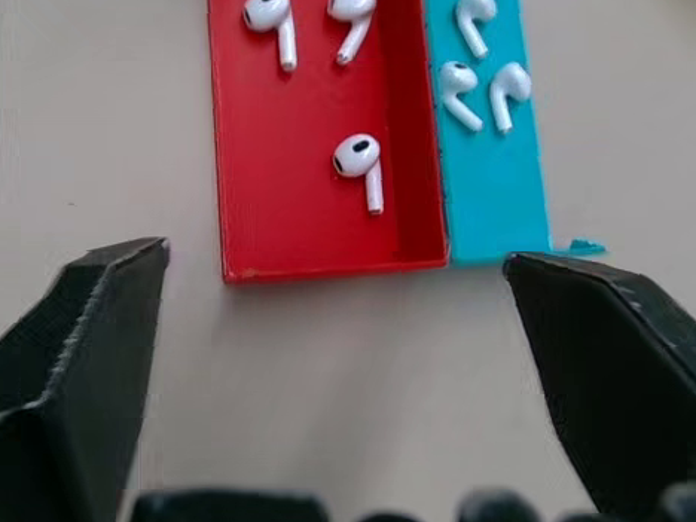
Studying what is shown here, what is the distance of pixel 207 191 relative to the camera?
0.21 meters

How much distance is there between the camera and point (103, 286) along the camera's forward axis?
70mm

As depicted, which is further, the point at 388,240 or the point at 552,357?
the point at 388,240

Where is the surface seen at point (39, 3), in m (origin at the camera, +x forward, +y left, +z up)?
(0.189, 0.106, 0.089)

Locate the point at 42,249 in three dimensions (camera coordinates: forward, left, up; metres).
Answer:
(0.183, 0.099, 0.004)

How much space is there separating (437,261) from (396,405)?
0.191 ft

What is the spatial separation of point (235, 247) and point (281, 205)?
0.92 inches

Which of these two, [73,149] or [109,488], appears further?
[73,149]

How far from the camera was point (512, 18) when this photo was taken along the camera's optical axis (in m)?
0.27

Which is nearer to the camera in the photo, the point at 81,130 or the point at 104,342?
the point at 104,342

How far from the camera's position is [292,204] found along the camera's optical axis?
8.54 inches

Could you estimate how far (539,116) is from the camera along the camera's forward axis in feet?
0.89

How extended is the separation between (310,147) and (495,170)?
0.279 ft

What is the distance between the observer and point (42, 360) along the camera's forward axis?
59 millimetres

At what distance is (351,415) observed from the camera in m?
0.22

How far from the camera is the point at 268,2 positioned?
0.21 m

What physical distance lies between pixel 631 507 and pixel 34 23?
21.2 cm
